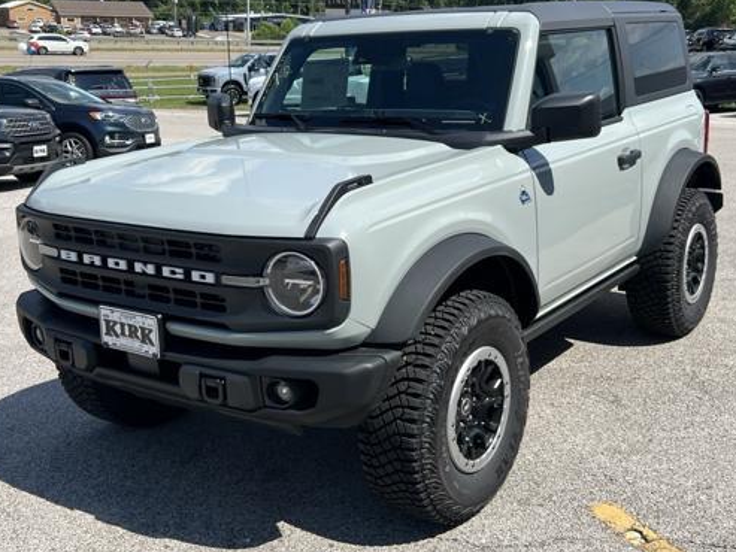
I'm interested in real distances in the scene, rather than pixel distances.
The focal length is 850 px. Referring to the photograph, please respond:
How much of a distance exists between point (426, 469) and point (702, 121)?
143 inches

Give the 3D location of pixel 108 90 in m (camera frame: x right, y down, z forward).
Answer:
(-5.54, -3.97, 18.01)

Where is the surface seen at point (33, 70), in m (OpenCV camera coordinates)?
(-6.72, -4.12, 16.94)

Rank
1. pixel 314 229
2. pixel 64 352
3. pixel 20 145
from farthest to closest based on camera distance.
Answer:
pixel 20 145
pixel 64 352
pixel 314 229

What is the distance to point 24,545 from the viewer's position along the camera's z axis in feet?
10.7

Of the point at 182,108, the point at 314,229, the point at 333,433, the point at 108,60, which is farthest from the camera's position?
the point at 108,60

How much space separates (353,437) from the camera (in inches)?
164

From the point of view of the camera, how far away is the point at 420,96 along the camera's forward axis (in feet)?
13.2

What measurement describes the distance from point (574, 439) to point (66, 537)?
2.29m

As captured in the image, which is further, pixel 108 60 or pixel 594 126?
pixel 108 60

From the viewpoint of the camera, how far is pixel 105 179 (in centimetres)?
349

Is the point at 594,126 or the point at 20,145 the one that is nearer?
the point at 594,126

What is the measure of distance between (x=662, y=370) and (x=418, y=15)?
2427mm

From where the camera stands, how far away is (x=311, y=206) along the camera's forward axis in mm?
2843

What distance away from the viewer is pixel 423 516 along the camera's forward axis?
3.17m

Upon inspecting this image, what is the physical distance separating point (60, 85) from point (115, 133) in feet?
5.62

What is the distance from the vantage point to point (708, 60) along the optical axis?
964 inches

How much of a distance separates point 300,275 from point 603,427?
207 cm

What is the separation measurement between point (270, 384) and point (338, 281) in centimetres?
43

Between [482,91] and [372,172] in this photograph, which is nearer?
[372,172]

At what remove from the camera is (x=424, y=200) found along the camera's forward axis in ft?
10.1

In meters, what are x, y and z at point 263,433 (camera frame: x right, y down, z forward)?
(-0.52, 0.78, 4.23)

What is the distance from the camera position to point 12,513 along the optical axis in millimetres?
3494
